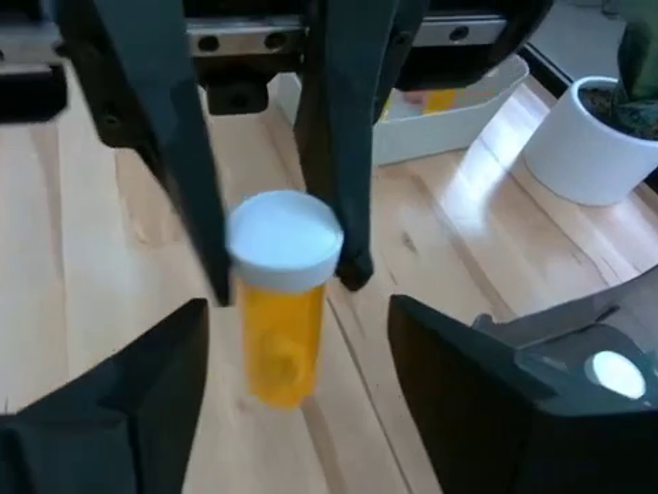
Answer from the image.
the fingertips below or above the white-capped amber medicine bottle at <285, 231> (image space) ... Below
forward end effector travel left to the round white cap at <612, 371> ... 9.8 cm
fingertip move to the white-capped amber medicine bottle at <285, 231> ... Left: 0.6 cm, up: 2.5 cm, back: 0.5 cm
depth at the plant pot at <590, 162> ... 37.6 cm
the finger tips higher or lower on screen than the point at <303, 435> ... Higher
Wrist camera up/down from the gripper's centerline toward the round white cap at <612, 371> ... Down
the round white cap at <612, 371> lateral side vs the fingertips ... Right
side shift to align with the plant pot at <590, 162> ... Right: 26.5 cm
